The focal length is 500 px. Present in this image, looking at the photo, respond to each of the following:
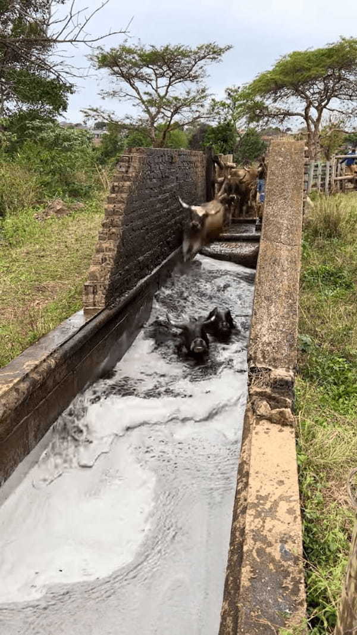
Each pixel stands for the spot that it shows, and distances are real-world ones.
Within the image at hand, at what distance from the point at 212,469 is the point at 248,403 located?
709 mm

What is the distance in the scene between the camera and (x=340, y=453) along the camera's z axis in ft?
8.96

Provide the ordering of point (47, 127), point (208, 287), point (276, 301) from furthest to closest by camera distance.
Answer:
point (47, 127) > point (208, 287) > point (276, 301)

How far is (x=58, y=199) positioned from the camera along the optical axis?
10.6 meters

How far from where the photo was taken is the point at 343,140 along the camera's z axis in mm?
28656

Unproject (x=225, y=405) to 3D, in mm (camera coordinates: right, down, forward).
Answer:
(413, 771, 4363)

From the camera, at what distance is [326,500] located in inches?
94.3

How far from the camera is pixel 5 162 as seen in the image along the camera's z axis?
436 inches

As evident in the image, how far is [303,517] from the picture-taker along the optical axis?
7.41 feet

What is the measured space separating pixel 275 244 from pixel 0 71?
4368mm

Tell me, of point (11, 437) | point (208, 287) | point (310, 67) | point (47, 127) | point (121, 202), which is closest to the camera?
point (11, 437)

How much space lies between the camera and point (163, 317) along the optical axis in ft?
21.4

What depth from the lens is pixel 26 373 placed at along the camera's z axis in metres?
3.34

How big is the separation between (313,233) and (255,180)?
12.5 feet

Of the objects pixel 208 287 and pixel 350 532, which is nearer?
pixel 350 532

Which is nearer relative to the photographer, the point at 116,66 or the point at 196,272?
the point at 196,272

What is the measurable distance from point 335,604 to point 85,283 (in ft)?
12.3

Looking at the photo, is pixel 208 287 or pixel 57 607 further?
pixel 208 287

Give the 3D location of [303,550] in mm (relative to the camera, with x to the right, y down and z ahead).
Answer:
(499, 933, 2004)

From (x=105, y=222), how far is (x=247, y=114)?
22.4 metres

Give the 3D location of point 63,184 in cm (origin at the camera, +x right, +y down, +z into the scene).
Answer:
(-276, -317, 1199)

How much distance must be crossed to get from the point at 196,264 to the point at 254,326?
4815mm

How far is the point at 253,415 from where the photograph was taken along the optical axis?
9.73ft
